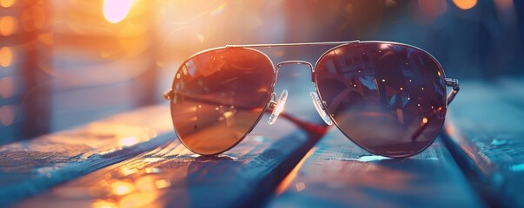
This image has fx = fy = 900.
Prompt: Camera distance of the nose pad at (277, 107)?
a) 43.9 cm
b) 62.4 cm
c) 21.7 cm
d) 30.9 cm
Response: a) 43.9 cm

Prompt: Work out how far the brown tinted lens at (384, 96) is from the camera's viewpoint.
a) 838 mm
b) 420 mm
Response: b) 420 mm

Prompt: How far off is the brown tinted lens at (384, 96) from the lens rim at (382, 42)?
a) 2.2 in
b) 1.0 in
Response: b) 1.0 in

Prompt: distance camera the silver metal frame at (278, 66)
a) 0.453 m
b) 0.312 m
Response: a) 0.453 m

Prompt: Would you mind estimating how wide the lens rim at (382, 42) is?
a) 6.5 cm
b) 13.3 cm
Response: a) 6.5 cm

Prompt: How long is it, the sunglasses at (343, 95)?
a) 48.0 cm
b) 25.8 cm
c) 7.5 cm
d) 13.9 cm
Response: d) 13.9 cm

